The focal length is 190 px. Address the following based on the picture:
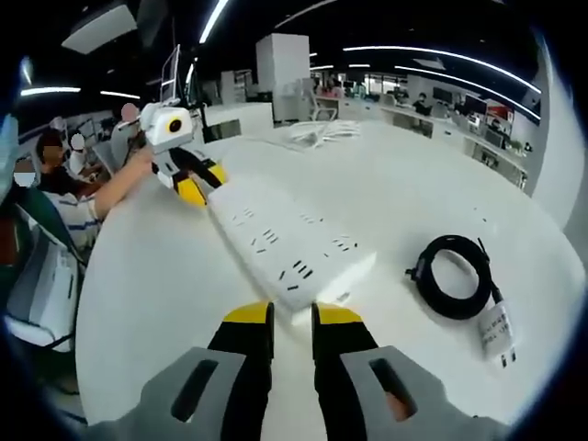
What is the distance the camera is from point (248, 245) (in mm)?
179

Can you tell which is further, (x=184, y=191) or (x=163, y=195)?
(x=163, y=195)

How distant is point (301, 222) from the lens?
0.602 ft

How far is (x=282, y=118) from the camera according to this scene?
405.6 cm

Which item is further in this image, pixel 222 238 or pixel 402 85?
pixel 402 85

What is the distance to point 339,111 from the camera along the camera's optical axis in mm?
2562

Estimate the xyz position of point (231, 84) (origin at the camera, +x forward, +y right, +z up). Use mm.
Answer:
(4099, -1604, 3647)

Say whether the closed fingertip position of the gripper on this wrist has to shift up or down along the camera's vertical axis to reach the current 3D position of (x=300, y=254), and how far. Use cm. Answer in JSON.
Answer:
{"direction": "up", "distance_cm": 2.7}

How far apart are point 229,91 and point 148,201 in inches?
211.57

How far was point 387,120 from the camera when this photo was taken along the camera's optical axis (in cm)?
222.4

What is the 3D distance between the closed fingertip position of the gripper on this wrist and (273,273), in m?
0.038

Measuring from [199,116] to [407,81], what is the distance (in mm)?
4552

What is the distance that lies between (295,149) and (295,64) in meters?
4.573

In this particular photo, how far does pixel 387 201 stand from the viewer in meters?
0.267

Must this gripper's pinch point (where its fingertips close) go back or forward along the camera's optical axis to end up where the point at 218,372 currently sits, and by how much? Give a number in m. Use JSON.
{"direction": "back", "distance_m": 0.081}

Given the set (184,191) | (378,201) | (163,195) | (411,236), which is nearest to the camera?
(411,236)

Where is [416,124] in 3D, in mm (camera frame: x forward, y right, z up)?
(2168, 1829, 1404)

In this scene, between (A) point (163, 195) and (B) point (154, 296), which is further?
(A) point (163, 195)

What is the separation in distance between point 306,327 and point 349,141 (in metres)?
0.534

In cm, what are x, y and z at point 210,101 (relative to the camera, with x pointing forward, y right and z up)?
(422.8, -219.5, 321.7)

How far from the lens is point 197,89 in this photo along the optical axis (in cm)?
118.3

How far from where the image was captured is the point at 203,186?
1.018 ft

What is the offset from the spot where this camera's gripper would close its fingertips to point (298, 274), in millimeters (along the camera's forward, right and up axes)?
(18, -7, 14)

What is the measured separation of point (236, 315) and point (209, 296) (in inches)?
3.30

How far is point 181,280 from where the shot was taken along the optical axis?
6.56 inches

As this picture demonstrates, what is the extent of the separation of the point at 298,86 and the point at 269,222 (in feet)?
13.829

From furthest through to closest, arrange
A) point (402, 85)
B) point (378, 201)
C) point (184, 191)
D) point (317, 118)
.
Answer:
point (402, 85) > point (317, 118) > point (378, 201) > point (184, 191)
